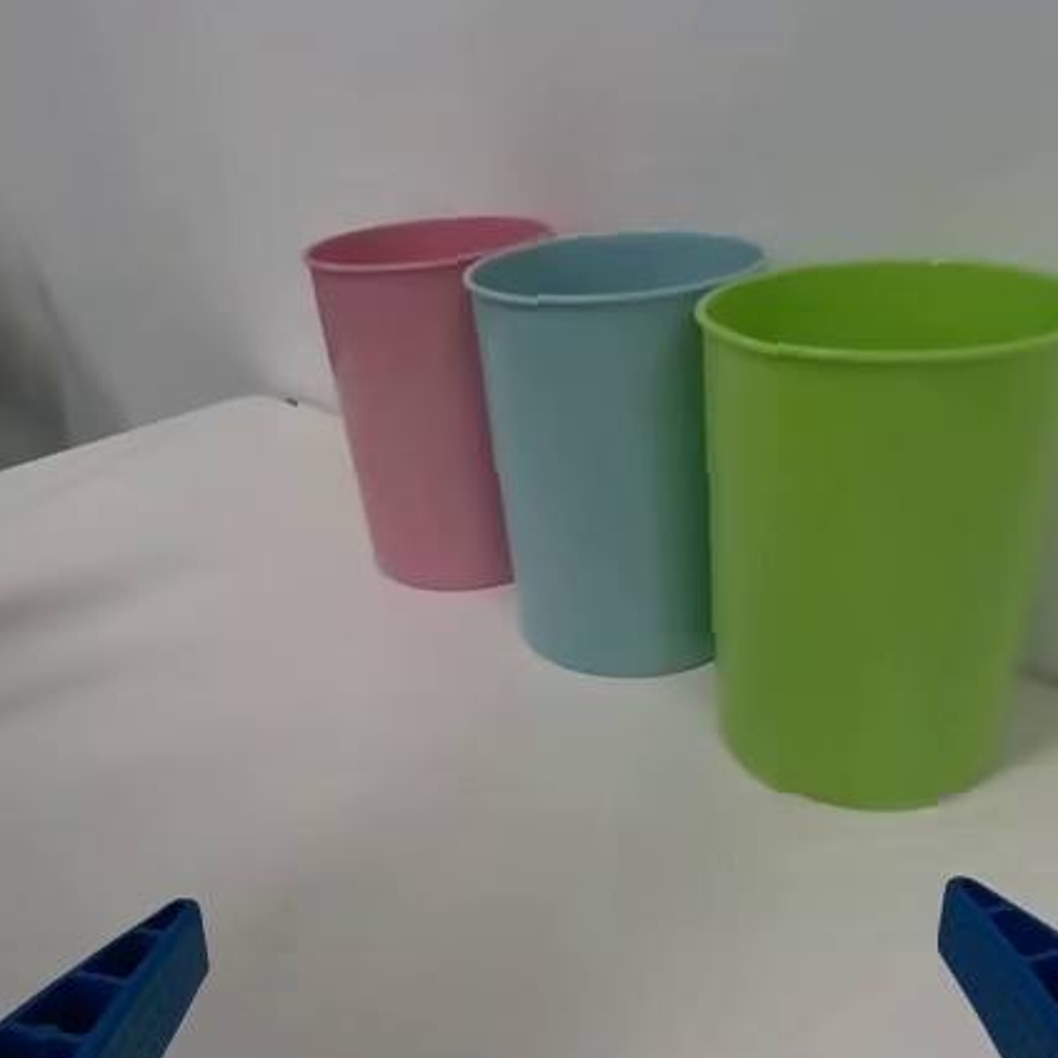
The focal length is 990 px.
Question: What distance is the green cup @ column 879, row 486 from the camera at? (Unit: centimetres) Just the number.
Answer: 38.2

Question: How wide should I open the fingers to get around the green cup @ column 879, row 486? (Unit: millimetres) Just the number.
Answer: 141

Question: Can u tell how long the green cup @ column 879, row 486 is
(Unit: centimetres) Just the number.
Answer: 26.5

